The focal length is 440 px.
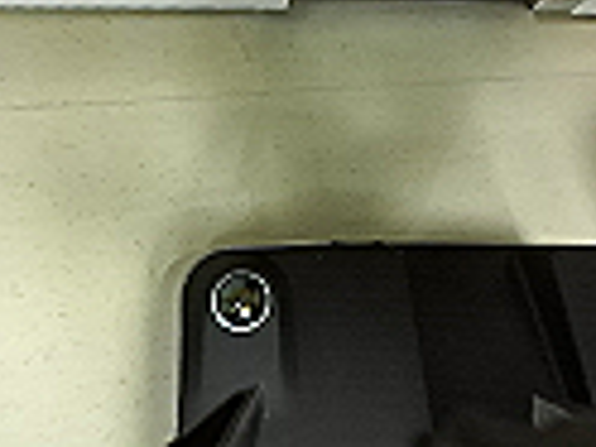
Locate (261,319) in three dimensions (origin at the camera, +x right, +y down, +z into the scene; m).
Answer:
(-0.034, 0.091, 0.417)

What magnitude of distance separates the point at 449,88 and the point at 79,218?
0.76 m

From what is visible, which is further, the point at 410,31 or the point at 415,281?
the point at 410,31

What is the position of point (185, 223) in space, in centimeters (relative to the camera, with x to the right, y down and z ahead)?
(-18.8, 0.0, 74.6)

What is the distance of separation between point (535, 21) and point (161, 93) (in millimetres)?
880

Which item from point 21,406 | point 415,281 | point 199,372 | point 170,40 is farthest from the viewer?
point 170,40

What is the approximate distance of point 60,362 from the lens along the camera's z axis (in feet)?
2.18

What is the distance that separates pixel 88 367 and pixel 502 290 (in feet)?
1.95

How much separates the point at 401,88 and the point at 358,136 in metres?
0.16

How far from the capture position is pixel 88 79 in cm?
77.9

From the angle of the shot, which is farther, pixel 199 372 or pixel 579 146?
pixel 579 146

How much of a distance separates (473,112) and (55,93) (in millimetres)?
804

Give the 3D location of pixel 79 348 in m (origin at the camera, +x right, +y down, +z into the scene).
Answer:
(-0.324, 0.186, 0.673)

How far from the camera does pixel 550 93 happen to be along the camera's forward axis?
38.16 inches

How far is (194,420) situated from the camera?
0.39m

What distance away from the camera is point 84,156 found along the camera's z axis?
2.457 feet

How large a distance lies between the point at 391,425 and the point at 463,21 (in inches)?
35.77

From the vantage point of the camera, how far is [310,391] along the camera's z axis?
0.41m

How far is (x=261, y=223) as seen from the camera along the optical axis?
2.525ft

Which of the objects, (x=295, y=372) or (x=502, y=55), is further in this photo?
(x=502, y=55)

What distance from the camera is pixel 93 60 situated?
787mm

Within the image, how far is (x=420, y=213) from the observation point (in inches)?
32.84

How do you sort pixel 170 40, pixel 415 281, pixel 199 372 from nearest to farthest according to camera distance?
pixel 199 372 → pixel 415 281 → pixel 170 40
